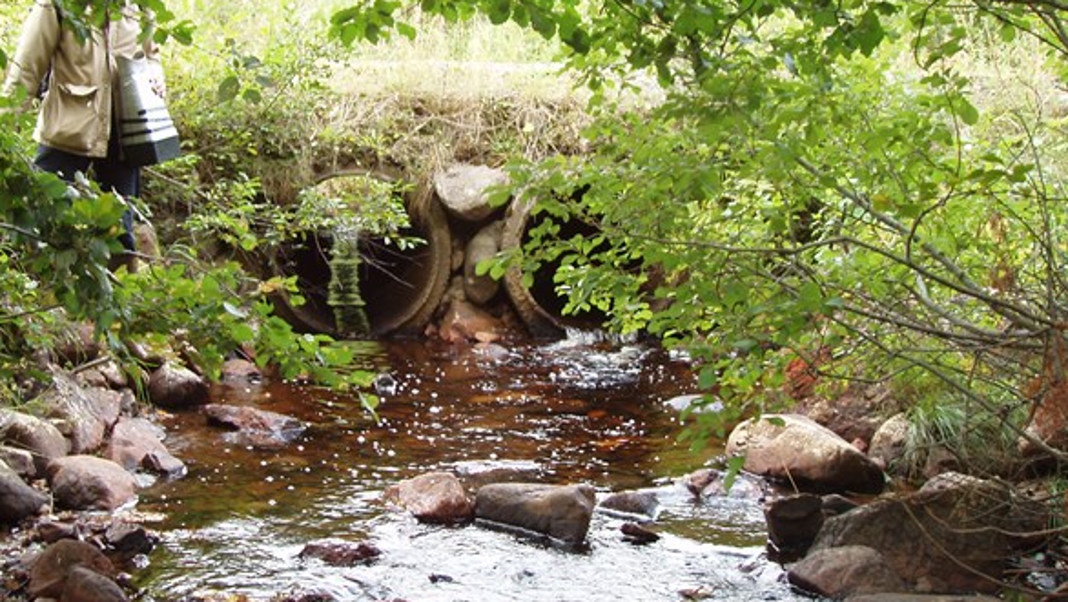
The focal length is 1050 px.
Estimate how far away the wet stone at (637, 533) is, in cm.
427.0
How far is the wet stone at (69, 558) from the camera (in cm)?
343.0
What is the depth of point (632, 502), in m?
4.64
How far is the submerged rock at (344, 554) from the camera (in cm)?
397.9
